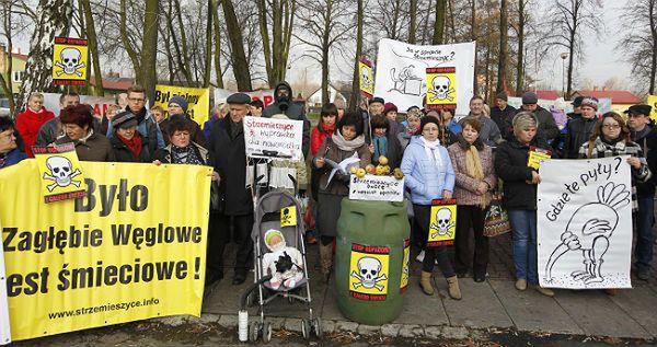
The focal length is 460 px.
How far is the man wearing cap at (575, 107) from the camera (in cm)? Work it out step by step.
Endpoints: (577, 96), (573, 119)
True size ≈ 38.6 cm
Size in the image = √((577 − 573)² + (119 − 96)²) = 23 px
Depth = focal length × true size ÷ size in the image = 460 × 38.6 ÷ 23 = 772.0 cm
